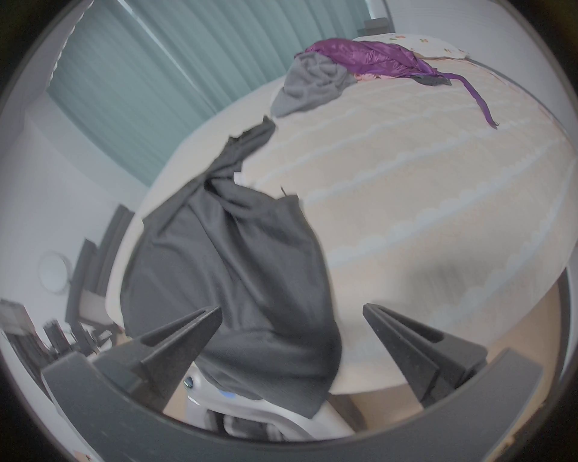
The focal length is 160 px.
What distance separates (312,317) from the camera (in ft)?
0.375

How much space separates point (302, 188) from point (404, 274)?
0.144m

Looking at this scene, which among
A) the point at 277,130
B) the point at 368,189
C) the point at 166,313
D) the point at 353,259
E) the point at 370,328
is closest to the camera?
the point at 370,328

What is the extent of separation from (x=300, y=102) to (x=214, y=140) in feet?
1.251

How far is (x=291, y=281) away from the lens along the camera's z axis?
137 millimetres

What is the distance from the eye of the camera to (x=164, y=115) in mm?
1112

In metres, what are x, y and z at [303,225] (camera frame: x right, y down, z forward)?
(0.015, -0.006, 0.158)

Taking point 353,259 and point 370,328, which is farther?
point 353,259

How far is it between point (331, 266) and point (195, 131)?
1.493 metres

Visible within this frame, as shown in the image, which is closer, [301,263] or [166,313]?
[301,263]

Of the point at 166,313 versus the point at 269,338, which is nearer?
the point at 269,338

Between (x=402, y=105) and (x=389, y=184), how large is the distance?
0.200 metres

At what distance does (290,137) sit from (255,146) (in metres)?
0.078

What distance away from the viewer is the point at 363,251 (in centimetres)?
12.7

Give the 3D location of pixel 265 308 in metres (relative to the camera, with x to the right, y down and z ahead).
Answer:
(-0.021, 0.069, 0.129)

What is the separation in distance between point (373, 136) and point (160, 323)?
1.430ft

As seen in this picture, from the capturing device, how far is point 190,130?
134.0 centimetres

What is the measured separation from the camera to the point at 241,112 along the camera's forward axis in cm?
55.6

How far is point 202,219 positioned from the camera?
8.53 inches

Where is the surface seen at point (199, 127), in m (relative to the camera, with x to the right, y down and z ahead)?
(-0.753, -0.870, 1.053)

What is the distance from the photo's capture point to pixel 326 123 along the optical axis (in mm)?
238

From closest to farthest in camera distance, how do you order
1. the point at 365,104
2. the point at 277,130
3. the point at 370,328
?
the point at 370,328 < the point at 365,104 < the point at 277,130

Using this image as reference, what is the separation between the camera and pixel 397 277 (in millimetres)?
105
